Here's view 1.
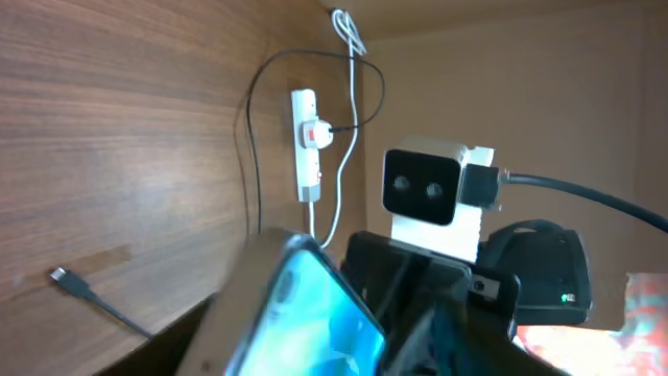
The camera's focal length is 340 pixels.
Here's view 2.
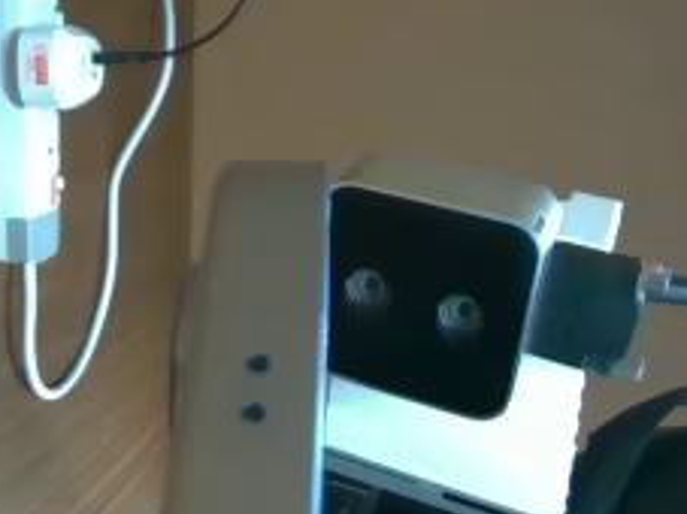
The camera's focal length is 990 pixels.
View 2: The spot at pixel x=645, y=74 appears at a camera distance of 0.925 m.
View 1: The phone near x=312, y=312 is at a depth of 0.077 m.
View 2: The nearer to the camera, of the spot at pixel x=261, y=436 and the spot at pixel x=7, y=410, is the spot at pixel x=261, y=436.
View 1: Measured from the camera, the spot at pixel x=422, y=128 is 0.912 m away.
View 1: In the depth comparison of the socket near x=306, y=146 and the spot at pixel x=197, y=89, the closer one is the spot at pixel x=197, y=89.
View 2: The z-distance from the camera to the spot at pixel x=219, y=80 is 0.960 m.
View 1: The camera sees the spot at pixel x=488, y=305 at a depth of 0.182 m.
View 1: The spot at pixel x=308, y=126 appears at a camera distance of 0.575 m.
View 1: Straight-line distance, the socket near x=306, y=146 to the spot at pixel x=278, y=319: 0.533 m.
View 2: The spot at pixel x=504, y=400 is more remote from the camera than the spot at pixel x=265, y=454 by 0.102 m.
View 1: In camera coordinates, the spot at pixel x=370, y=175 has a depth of 0.983 m.
